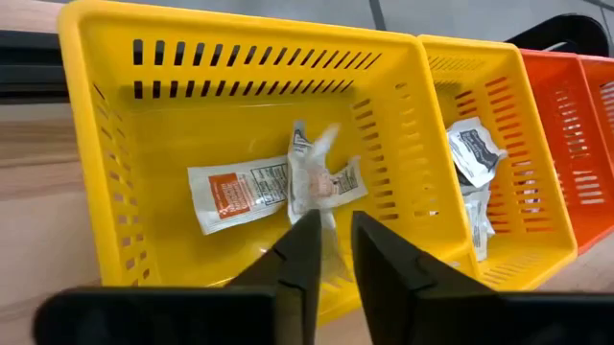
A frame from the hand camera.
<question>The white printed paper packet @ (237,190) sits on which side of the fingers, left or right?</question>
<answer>Left, judging by the image.</answer>
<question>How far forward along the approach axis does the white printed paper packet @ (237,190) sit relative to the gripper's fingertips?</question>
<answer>About 42 mm.</answer>
